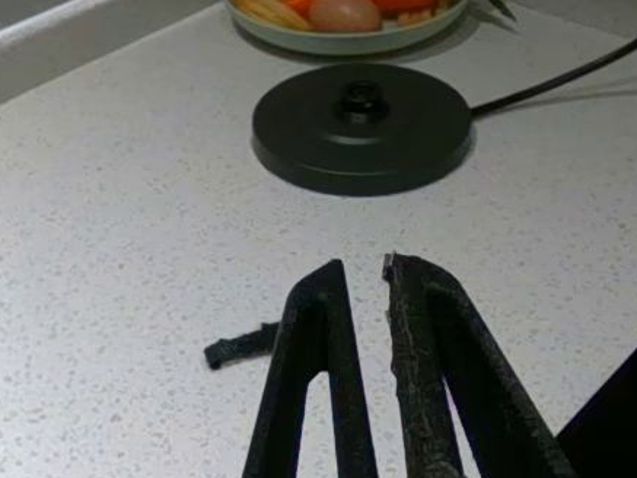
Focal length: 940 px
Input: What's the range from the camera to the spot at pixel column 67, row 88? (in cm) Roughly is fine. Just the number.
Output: 68
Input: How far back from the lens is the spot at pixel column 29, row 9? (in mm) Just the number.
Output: 672
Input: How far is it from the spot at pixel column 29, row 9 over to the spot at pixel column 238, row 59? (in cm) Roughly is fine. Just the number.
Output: 15
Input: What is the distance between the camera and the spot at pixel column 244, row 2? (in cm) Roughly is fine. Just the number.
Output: 74
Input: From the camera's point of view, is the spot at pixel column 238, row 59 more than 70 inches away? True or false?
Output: false
